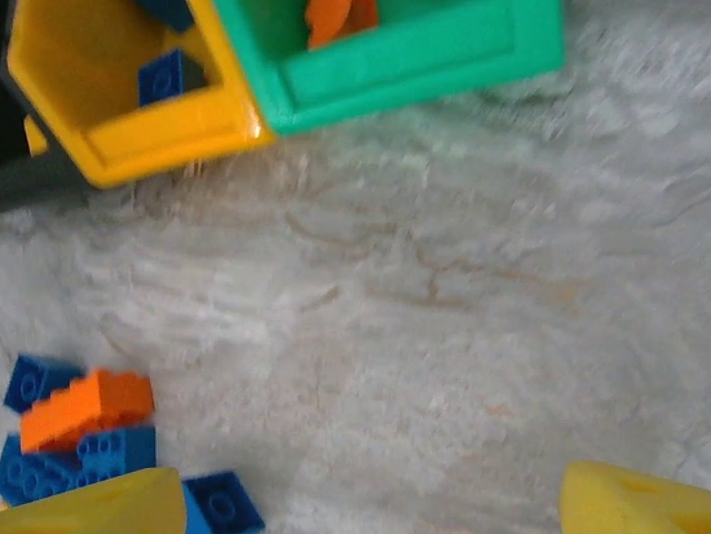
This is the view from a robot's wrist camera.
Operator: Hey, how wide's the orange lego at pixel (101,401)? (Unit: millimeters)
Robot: 26mm
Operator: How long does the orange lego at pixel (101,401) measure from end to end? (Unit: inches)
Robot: 2.8in
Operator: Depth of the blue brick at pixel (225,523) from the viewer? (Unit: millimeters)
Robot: 212mm
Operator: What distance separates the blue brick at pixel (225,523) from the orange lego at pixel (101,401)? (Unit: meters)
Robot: 0.087m
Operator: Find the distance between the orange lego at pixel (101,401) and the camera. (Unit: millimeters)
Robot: 241mm
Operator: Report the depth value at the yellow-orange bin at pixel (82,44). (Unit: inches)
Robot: 10.3in
